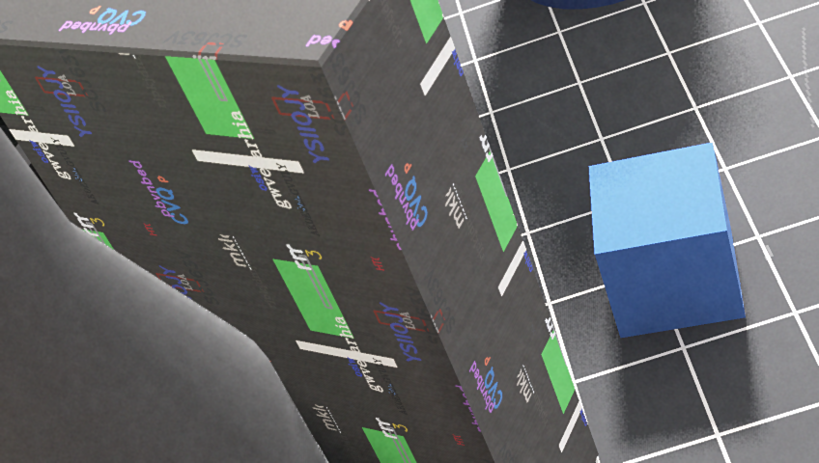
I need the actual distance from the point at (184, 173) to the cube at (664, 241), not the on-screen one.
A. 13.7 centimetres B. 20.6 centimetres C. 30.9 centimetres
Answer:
A
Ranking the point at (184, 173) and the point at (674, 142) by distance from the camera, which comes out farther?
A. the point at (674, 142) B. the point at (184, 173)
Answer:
A
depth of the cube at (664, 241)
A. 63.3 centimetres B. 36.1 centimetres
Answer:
B
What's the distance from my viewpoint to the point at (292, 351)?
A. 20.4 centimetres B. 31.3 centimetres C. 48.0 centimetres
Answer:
B
